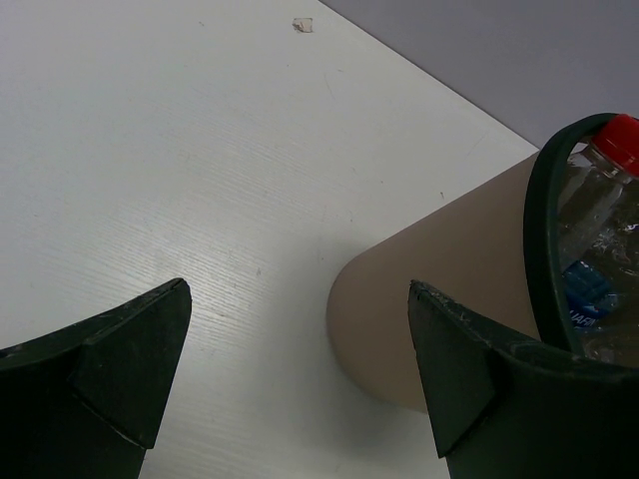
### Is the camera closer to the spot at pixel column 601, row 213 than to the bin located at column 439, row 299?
no

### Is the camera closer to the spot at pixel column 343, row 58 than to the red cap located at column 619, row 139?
no

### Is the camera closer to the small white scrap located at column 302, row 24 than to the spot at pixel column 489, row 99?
yes

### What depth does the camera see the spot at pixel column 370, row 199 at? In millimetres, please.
440mm

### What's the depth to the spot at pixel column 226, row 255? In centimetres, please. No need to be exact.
36cm

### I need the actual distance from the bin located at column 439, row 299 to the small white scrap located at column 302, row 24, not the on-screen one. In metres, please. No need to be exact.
0.45m

